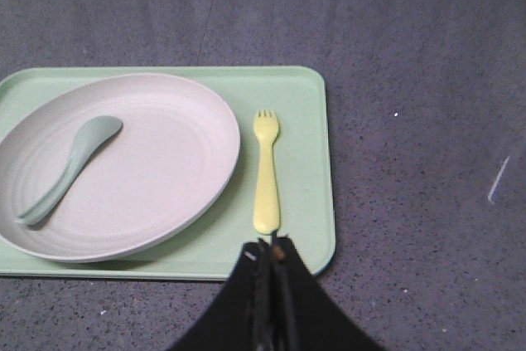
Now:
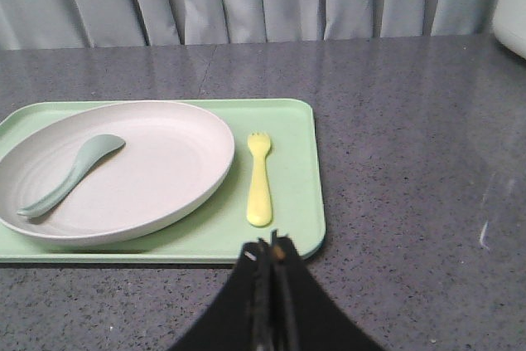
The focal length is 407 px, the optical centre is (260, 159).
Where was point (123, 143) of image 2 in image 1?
[121, 125]
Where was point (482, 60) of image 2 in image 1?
[515, 10]
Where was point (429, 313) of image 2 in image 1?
[438, 341]
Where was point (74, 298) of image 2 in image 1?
[80, 315]
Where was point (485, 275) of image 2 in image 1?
[499, 297]
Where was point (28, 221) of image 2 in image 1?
[27, 227]
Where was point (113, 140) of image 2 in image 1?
[111, 124]
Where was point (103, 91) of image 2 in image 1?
[96, 50]
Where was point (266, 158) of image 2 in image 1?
[273, 146]
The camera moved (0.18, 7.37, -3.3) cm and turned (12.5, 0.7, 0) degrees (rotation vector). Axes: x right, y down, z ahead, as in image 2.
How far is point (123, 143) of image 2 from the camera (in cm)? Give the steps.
Match in image 1: (121, 125)
Lens distortion: small
With the camera's turn undone = (121, 125) rotated by (-12.5, -0.7, 0) degrees = (115, 214)
Parallax in y = 214 - 143 = 71 px
Pixels from centre = 214 - 159 = 55 px
Depth = (focal length · move down - pixels from centre · move ahead) / parallax = (407 · 7.37 - 55 · (-3.3)) / 71 = (2999.59 - (-181.5)) / 71 = 3181.09 / 71 = 44.8 cm
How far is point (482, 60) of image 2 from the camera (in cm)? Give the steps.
Match in image 1: (515, 10)
Lens distortion: small
With the camera's turn undone = (515, 10) rotated by (-12.5, -0.7, 0) degrees = (495, 105)
Parallax in y = 105 - 60 = 45 px
Pixels from centre = 105 - 159 = -54 px
Depth = (focal length · move down - pixels from centre · move ahead) / parallax = (407 · 7.37 - (-54) · (-3.3)) / 45 = (2999.59 - 178.2) / 45 = 2821.39 / 45 = 62.7 cm
